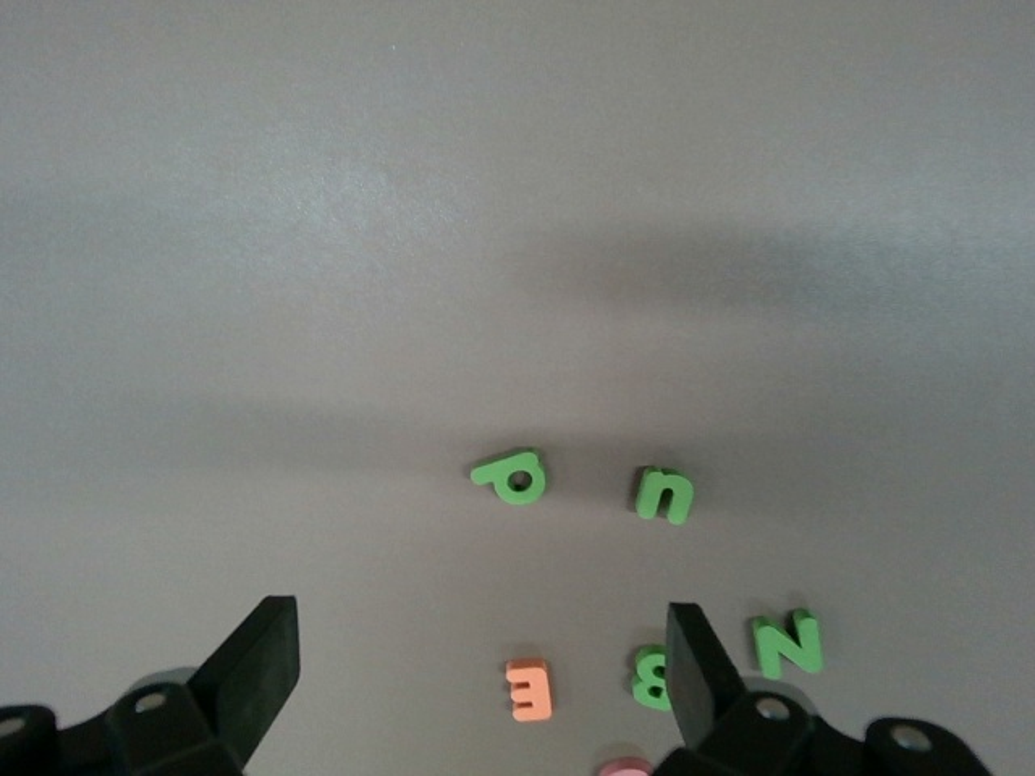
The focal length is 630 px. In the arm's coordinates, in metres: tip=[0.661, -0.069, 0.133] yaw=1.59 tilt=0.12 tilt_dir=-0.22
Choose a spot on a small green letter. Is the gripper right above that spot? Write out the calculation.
Small green letter: at (515, 476)
Spot straight below the gripper: (508, 470)
Offset right in the picture ≈ 0.003 m
Offset up in the picture ≈ -0.005 m
Picture right, in the arm's axes = (cos(yaw), sin(yaw)) = (cos(1.59), sin(1.59)) = (-0.019, 1.000)
Picture up, in the arm's axes = (-sin(yaw), cos(yaw)) = (-1.000, -0.019)
Move = offset right × picture right + offset up × picture up = 0.003 × (-0.019, 1.000) + (-0.005) × (-1.000, -0.019) = (0.005, 0.003) m
New position = tip + move = (0.661, -0.069) + (0.005, 0.003) = (0.666, -0.066) m
Length of the move = √(0.005² + 0.003²) = 0.006 m
Lined up (within 0.02 m)? 0.006 < 0.02, so yes
